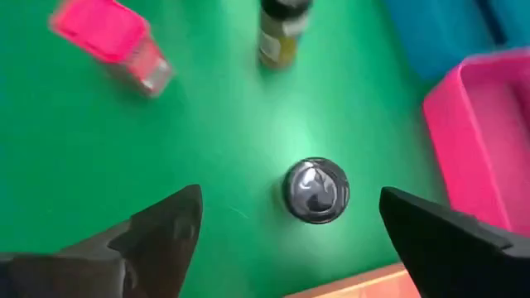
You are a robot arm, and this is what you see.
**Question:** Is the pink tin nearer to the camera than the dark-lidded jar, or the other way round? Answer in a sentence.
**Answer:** The dark-lidded jar sits closer.

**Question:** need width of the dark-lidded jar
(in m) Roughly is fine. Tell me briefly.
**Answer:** Around 0.04 m across.

